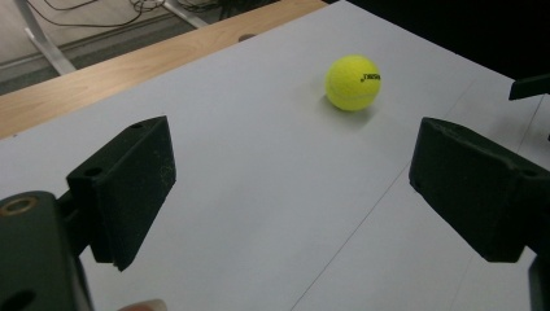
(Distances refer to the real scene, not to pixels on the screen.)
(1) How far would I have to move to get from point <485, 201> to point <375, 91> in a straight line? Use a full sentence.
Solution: The actual distance between point <485, 201> and point <375, 91> is close to 28.0 centimeters.
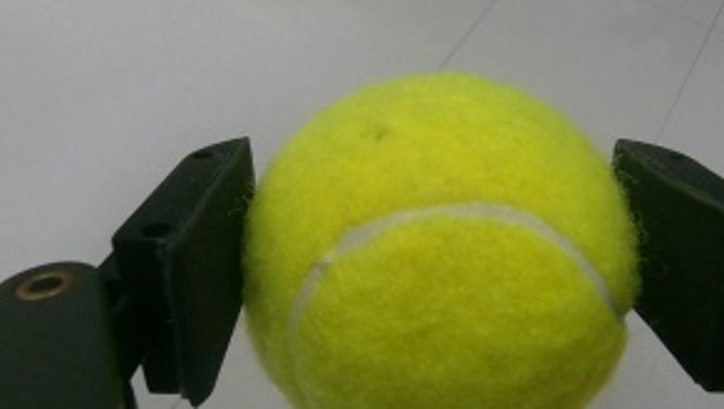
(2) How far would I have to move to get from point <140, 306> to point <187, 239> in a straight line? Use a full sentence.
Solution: The actual distance between point <140, 306> and point <187, 239> is close to 1.2 centimeters.
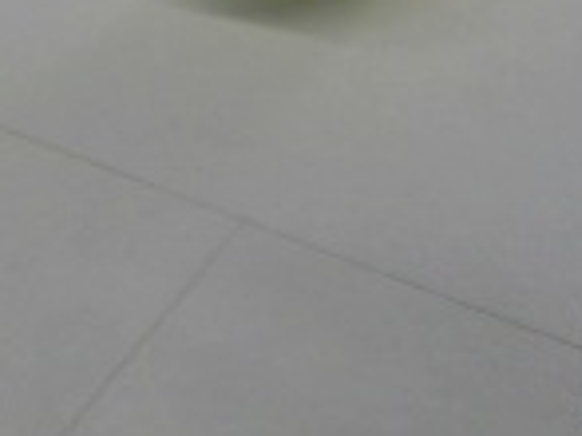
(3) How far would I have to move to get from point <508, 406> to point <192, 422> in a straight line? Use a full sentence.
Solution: The actual distance between point <508, 406> and point <192, 422> is close to 5.6 centimeters.
